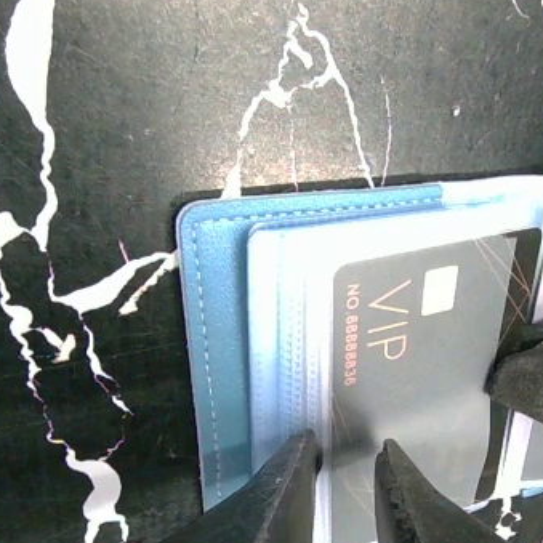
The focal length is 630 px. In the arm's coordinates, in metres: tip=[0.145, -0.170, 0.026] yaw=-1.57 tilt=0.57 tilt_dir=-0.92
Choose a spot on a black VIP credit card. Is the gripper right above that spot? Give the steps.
Black VIP credit card: at (423, 317)
Where the gripper would land: (339, 442)
Offset right in the picture ~ 0.021 m
Offset up in the picture ~ 0.029 m
Picture right, in the arm's axes = (cos(yaw), sin(yaw)) = (cos(-1.57), sin(-1.57)) = (0.001, -1.000)
Picture up, in the arm's axes = (-sin(yaw), cos(yaw)) = (1.000, 0.001)
Move = offset right * picture right + offset up * picture up = 0.021 * (0.001, -1.000) + 0.029 * (1.000, 0.001) = (0.029, -0.021) m
Goal = tip + move = (0.145, -0.170) + (0.029, -0.021) = (0.174, -0.191) m
Length of the move = sqrt(0.029**2 + (-0.021)**2) = 0.036 m
Lined up (within 0.02 m)? 0.036 >= 0.02, so no
